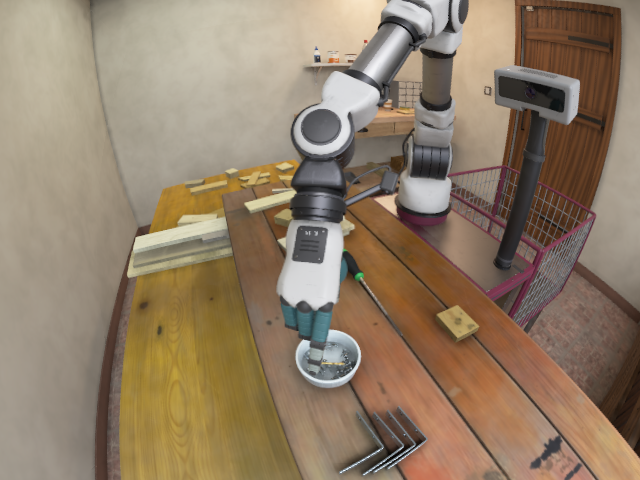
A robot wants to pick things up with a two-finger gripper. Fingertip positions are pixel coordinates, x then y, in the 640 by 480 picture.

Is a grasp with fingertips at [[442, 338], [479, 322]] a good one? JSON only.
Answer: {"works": true}

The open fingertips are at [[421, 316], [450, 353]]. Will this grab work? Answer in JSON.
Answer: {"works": false, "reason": "misses"}

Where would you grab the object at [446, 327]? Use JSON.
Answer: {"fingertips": [[439, 336], [473, 316]]}

